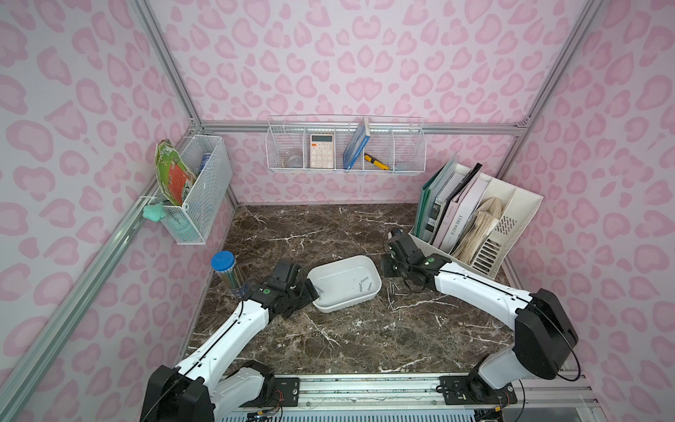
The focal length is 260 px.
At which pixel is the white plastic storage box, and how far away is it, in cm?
(343, 283), 97.4 cm
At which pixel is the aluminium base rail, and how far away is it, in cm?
(316, 393), 75.9 cm
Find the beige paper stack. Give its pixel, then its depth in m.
(486, 218), 0.877 m
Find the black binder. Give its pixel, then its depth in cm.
(475, 169), 89.9 cm
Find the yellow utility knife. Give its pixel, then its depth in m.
(378, 163), 0.992 m
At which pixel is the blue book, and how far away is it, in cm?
(359, 141), 89.4 cm
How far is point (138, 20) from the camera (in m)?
0.706
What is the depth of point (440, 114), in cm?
95.9
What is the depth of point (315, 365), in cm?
79.8
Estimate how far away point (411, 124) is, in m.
0.970
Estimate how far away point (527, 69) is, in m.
0.842
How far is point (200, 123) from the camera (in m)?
0.946
